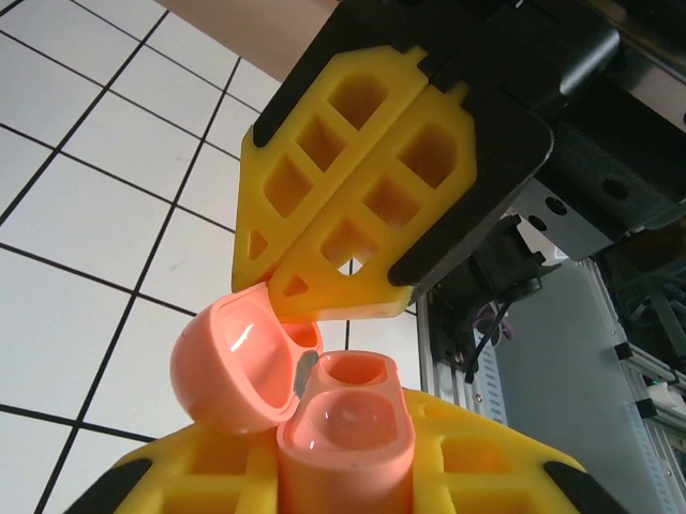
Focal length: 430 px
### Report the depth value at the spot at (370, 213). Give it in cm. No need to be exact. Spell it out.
Nine centimetres

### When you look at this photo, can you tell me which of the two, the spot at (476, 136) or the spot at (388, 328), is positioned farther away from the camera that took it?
The spot at (388, 328)

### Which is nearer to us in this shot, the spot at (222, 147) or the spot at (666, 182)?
The spot at (666, 182)

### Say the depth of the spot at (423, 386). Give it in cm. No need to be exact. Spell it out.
Forty-six centimetres

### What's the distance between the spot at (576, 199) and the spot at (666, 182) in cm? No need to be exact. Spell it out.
Two centimetres

